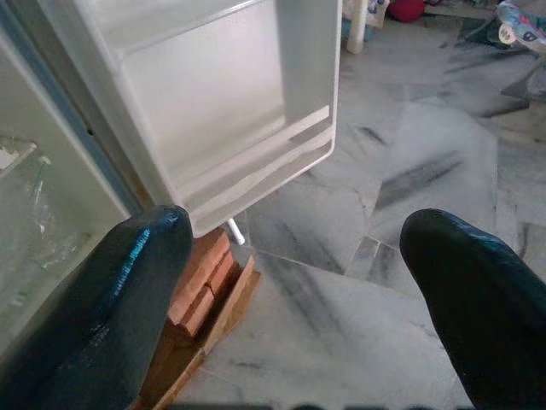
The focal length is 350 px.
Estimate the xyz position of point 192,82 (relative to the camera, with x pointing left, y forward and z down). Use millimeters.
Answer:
(122, 504, -178)

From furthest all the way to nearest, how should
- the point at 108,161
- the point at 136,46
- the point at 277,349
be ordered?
1. the point at 277,349
2. the point at 108,161
3. the point at 136,46

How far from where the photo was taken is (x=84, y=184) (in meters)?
0.542

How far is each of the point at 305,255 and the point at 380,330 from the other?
241 mm

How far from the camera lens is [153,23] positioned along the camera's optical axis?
1.311ft

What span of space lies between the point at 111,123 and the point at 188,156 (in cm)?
15.8

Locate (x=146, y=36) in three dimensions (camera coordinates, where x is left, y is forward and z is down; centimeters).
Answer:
(14.6, 38.8, -18.9)

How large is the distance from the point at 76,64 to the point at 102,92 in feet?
0.123

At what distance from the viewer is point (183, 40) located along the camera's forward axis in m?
0.453

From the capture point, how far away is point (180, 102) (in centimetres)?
51.0

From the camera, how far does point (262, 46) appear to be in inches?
21.47

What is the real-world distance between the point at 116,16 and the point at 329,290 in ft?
2.201

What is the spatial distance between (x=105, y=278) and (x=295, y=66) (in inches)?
23.07

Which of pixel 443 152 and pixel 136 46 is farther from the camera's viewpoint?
pixel 443 152

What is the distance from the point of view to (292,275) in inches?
33.37

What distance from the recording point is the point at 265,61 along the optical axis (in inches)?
22.41

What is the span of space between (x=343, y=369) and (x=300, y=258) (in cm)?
27.1

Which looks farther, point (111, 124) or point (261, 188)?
point (261, 188)

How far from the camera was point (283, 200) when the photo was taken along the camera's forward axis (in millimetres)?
982

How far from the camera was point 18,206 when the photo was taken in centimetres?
50.5

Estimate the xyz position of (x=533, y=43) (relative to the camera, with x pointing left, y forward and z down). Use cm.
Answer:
(-80.7, 109.0, -50.5)

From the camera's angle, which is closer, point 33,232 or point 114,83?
point 114,83

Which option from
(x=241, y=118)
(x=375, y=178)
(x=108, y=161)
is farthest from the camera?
(x=375, y=178)
